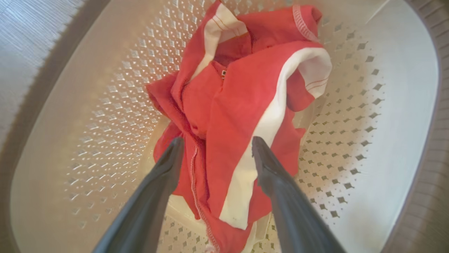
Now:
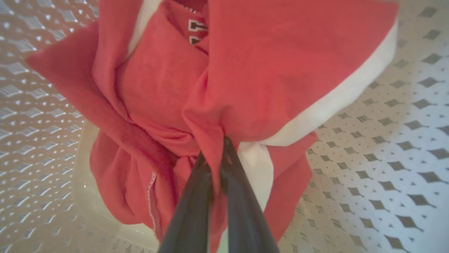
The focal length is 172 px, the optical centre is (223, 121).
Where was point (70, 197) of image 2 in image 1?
[135, 175]
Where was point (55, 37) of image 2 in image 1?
[156, 77]
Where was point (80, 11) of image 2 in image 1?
[170, 65]
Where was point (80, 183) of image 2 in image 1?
[143, 167]
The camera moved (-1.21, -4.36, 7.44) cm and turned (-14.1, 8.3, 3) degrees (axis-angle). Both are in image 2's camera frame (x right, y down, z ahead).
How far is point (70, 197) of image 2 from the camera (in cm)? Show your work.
Match in image 1: (135, 175)
Lens distortion: too large to triangulate
Estimated depth ≈ 14.7 cm
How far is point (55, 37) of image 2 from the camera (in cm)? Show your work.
Match in image 1: (156, 77)
Lens distortion: too large to triangulate
Estimated depth ≈ 9.2 cm
